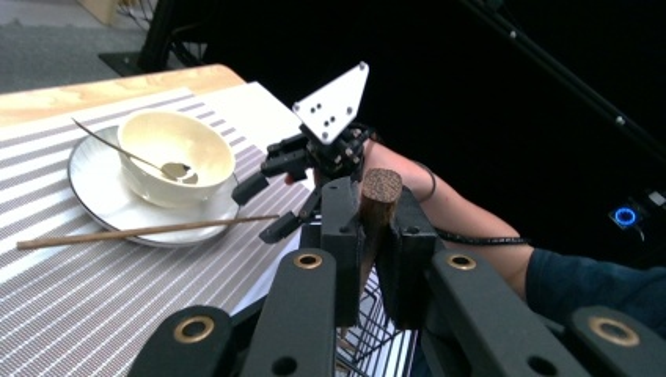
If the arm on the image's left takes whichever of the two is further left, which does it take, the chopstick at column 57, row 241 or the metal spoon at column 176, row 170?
the chopstick
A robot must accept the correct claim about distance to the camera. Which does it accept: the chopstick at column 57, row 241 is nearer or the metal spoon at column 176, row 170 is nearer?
the chopstick is nearer
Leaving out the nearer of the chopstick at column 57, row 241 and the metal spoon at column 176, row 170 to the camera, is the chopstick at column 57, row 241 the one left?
no
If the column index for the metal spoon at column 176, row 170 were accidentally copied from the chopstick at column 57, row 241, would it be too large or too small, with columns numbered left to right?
too small
